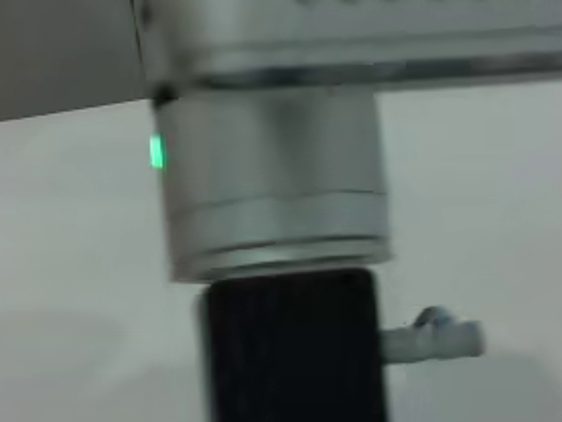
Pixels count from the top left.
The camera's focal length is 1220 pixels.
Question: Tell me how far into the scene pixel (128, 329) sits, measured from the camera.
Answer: approx. 55.5 centimeters

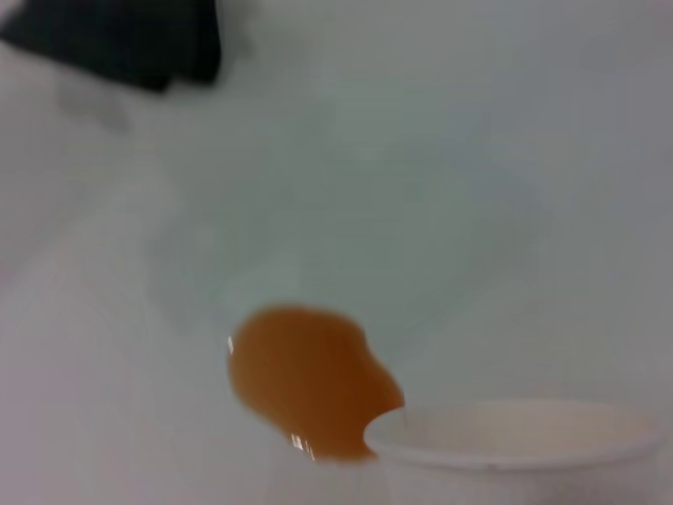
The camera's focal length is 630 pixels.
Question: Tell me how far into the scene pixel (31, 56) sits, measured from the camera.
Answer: approx. 33.7 centimeters

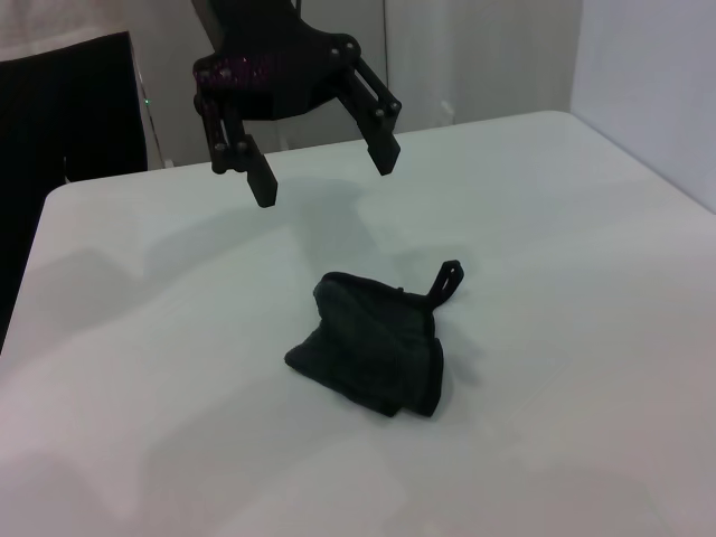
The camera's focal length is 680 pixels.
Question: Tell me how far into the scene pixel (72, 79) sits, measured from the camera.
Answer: approx. 144.1 centimeters

